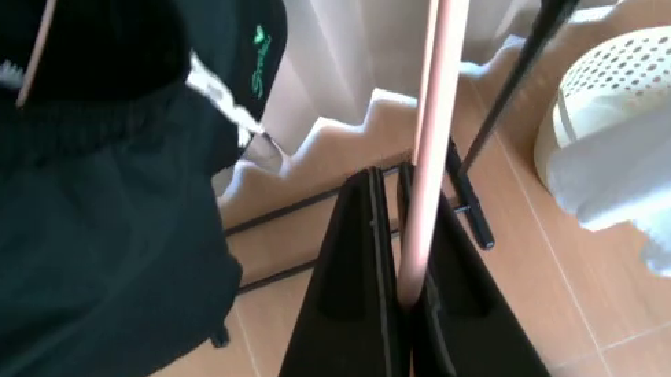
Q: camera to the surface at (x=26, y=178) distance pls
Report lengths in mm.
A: 242 mm
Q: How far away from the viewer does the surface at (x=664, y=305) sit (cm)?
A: 105.4 cm
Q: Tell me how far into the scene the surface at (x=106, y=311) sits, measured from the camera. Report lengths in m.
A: 0.311 m
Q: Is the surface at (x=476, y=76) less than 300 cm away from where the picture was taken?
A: yes
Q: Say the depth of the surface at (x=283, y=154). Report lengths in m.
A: 1.229 m
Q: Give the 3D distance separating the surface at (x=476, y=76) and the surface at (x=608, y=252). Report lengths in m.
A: 0.599 m
